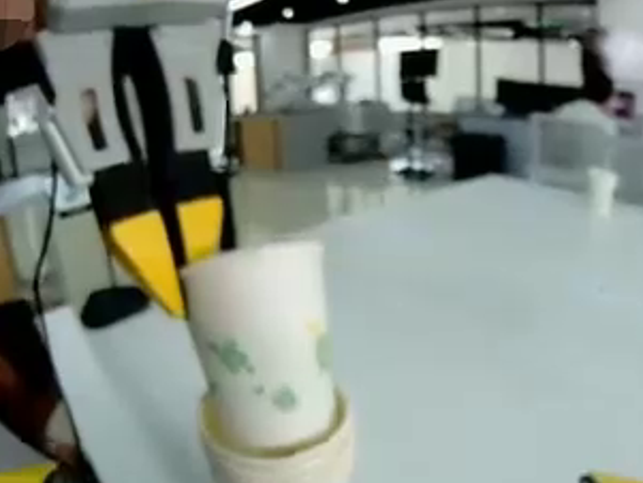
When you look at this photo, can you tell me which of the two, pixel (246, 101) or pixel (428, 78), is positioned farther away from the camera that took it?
pixel (246, 101)

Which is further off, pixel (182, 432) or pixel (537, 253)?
pixel (537, 253)

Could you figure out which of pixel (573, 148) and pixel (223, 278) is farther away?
pixel (573, 148)

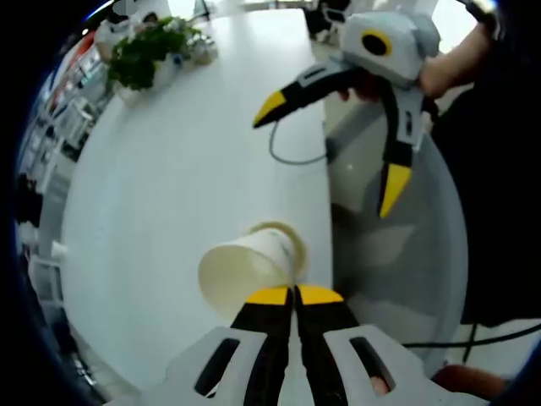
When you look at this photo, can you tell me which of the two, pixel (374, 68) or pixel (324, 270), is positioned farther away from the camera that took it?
pixel (324, 270)

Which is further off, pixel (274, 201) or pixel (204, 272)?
pixel (274, 201)

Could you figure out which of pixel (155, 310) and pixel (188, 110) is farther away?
pixel (188, 110)

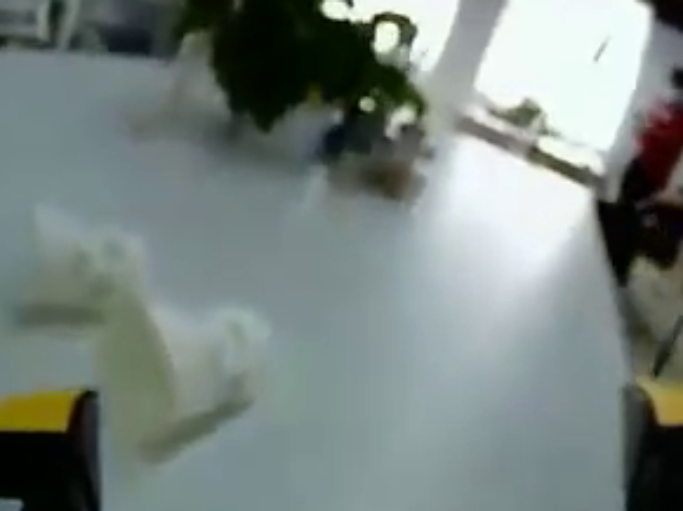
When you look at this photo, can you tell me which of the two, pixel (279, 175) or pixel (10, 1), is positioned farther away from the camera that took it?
pixel (10, 1)

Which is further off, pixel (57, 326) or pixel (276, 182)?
pixel (276, 182)

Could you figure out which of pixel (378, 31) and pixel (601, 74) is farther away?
pixel (601, 74)

